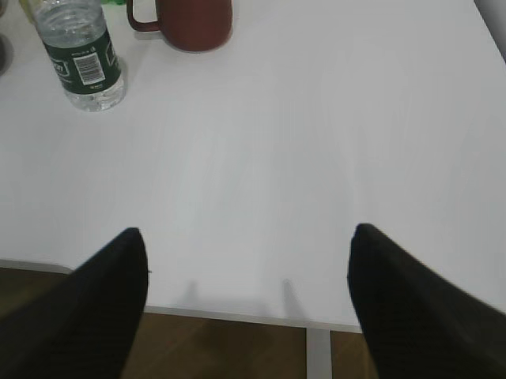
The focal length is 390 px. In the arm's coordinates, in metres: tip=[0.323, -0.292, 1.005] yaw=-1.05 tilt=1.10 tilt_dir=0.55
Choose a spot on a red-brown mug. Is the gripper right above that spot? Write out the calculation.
Red-brown mug: at (195, 25)
Going straight down, the gripper lands at: (257, 361)
Error right in the picture ~ -0.052 m
Error up in the picture ~ 0.291 m
Picture right, in the arm's axes = (cos(yaw), sin(yaw)) = (cos(-1.05), sin(-1.05)) = (0.498, -0.867)
Picture up, in the arm's axes = (-sin(yaw), cos(yaw)) = (0.867, 0.498)
Move = error right * picture right + error up * picture up = -0.052 * (0.498, -0.867) + 0.291 * (0.867, 0.498) = (0.226, 0.190) m
New position = tip + move = (0.323, -0.292) + (0.226, 0.190) = (0.549, -0.102) m
Distance to move = sqrt(0.226**2 + 0.190**2) = 0.295 m
Lined up (within 0.02 m)? 0.295 >= 0.02, so no
